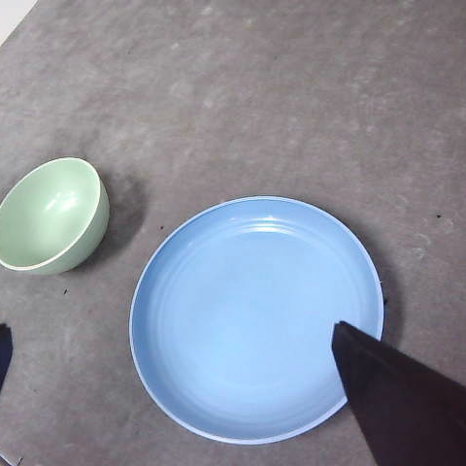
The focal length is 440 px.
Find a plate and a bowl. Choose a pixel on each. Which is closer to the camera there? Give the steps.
Plate: at (256, 315), depth ~ 35.2 cm
Bowl: at (49, 216), depth ~ 50.5 cm
Compare the depths: 35.2 < 50.5
Closer to the camera: plate
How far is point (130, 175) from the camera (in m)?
0.501
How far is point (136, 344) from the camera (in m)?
0.361
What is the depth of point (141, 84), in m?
0.577
